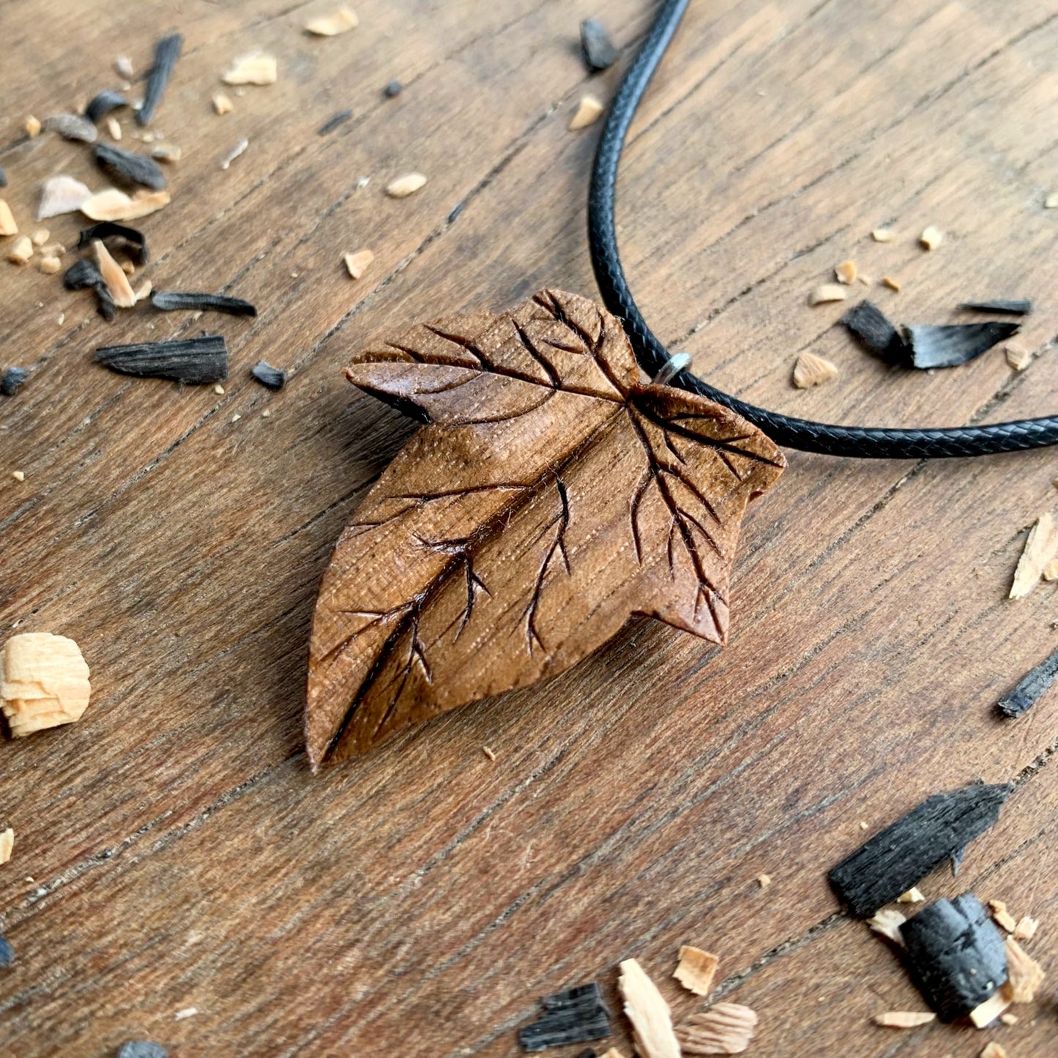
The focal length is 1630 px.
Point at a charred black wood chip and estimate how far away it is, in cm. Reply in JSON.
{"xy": [914, 846], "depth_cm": 13.1}
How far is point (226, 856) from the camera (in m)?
0.129
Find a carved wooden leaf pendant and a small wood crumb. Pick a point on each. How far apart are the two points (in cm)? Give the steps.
Carved wooden leaf pendant: pixel (522, 518), depth: about 13.3 cm
Small wood crumb: pixel (903, 1018), depth: about 12.6 cm
Offset in the image plane: about 4.9 cm
Depth offset = 13.3 - 12.6 = 0.7 cm
Straight-line distance = sqrt(offset in the image plane^2 + depth offset^2) = sqrt(4.9^2 + 0.7^2) = 4.9 cm
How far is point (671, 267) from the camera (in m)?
0.158
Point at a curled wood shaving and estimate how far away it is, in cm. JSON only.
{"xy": [113, 276], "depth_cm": 15.3}
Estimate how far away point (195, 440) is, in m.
0.146
